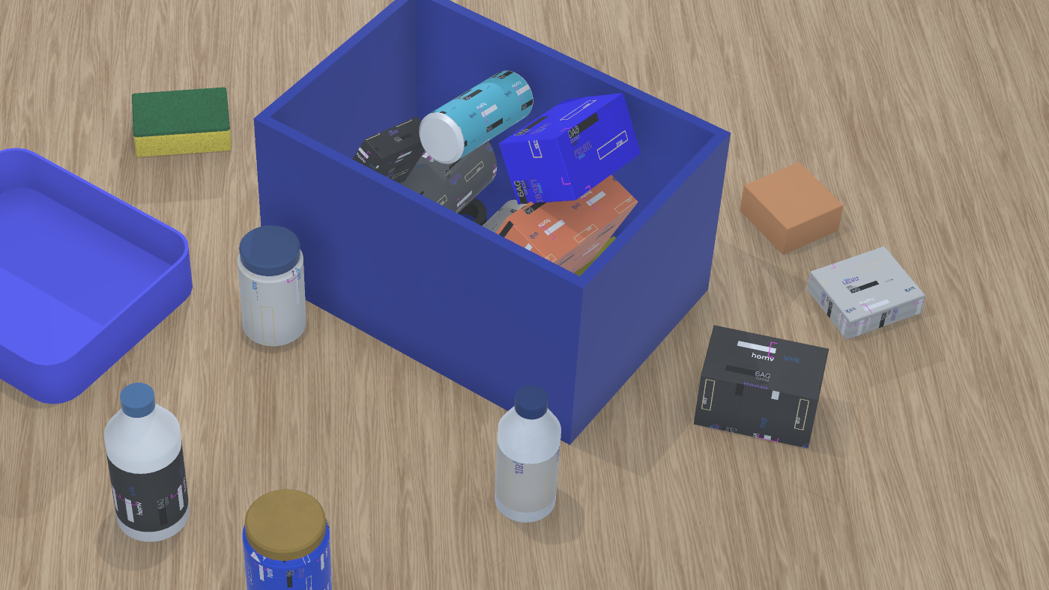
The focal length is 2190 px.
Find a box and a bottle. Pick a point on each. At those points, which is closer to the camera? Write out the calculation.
Box: pixel (791, 208), depth ≈ 230.6 cm
Bottle: pixel (146, 466), depth ≈ 194.3 cm
Compare the depths: 194.3 < 230.6
Answer: bottle
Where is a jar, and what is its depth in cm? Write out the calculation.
Position in the image: (287, 543)
Edges: (243, 542), (329, 538)
Apparent size = sqrt((329 - 243)^2 + (542 - 538)^2) = 86 px
Actual size ≈ 7.4 cm
Distance = focal length * actual size / apparent size = 2190 * 7.4 / 86 = 188.4 cm
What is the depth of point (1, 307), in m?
2.21
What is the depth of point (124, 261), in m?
2.26
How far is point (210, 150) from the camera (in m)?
2.38
